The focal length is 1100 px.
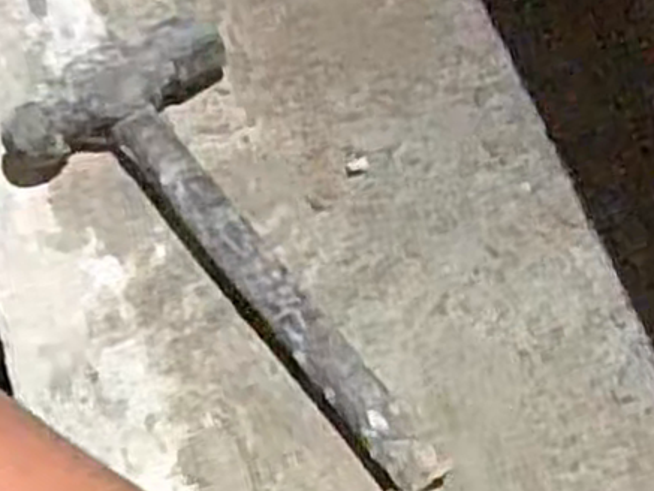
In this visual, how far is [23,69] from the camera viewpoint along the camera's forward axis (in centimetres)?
49.0

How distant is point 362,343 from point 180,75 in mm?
137

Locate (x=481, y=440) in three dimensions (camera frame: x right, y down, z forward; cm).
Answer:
(5.9, 7.5, 42.1)

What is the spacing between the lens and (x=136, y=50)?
1.497 ft

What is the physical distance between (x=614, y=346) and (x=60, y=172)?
0.238 metres

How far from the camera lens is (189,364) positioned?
0.432 meters

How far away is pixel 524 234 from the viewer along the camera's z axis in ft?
1.487

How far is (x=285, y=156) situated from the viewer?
46.7cm

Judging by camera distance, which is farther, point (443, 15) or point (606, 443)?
point (443, 15)

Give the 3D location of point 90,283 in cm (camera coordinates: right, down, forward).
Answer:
(-9.5, 1.5, 44.7)

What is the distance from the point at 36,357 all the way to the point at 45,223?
0.056 m

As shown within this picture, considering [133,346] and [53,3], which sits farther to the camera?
[53,3]

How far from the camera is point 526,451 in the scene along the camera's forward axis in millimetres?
421

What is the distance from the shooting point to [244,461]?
1.364ft

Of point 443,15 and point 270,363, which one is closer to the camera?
point 270,363

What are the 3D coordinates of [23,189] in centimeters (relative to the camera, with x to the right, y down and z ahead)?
(-12.7, -2.4, 46.4)

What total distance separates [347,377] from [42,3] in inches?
8.79

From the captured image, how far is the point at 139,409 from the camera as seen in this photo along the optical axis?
1.393ft

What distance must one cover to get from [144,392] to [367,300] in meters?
0.095

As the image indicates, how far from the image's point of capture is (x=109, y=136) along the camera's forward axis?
17.85 inches

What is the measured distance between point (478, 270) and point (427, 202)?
3.6 cm
